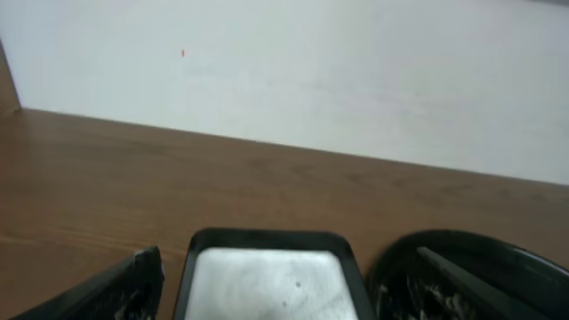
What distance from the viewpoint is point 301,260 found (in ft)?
1.15

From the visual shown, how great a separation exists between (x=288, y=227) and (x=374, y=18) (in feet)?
1.33

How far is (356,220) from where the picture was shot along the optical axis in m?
0.46

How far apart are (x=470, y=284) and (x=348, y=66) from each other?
1.794 ft

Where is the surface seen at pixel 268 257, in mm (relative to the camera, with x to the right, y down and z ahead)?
(-23, 116, 345)

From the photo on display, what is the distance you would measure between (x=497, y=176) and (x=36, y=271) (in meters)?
0.85

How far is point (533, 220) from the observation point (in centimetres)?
53.0

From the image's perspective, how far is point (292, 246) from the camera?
1.169 feet

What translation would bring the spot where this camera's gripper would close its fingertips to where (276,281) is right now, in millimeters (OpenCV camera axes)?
(-11, 100, 224)

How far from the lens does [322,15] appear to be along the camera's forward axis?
524 millimetres

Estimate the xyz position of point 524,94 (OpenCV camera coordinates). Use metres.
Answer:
(0.488, -0.136, 0.588)

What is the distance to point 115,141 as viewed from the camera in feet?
1.80

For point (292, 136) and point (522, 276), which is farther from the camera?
point (292, 136)

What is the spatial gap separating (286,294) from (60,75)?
2.023 feet

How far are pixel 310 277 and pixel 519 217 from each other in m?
0.46

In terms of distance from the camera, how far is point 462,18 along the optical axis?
1.723 feet

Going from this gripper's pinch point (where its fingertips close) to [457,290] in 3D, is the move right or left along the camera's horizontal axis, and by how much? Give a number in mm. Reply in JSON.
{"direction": "right", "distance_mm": 43}

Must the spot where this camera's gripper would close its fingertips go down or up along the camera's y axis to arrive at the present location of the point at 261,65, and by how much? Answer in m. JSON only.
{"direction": "up", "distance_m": 0.220}

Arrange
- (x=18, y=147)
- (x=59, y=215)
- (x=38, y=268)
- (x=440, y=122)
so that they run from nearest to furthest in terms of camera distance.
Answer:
1. (x=38, y=268)
2. (x=59, y=215)
3. (x=18, y=147)
4. (x=440, y=122)

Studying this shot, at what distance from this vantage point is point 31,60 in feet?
1.84

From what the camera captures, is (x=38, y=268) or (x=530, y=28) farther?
(x=530, y=28)

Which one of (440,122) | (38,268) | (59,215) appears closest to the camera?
(38,268)

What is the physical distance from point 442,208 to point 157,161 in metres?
0.52

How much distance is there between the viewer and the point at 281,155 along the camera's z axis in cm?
60.6

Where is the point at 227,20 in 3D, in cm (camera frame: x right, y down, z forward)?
(-11.0, -25.7, 52.8)

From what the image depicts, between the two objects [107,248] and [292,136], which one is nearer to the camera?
[107,248]

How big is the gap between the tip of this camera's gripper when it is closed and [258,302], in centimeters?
23.0
